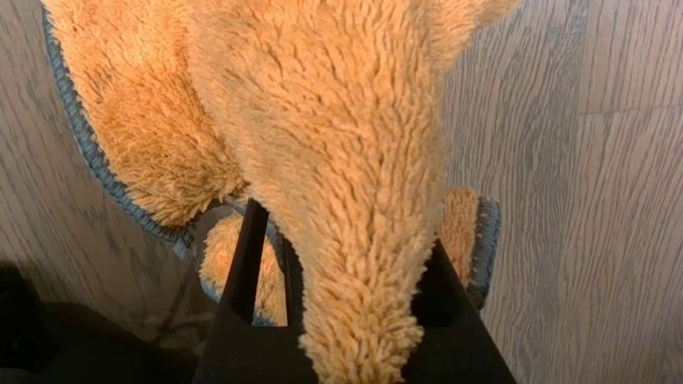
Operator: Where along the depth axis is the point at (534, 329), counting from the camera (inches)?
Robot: About 21.8 inches.
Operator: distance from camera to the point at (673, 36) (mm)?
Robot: About 440 millimeters from the camera.
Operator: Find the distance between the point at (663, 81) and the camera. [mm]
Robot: Its depth is about 455 millimeters.
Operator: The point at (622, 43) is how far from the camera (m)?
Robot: I'd estimate 0.438 meters.
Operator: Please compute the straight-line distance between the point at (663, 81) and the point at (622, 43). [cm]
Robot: Roughly 5.1 centimeters in a straight line.
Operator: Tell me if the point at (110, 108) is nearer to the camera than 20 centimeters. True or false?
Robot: True
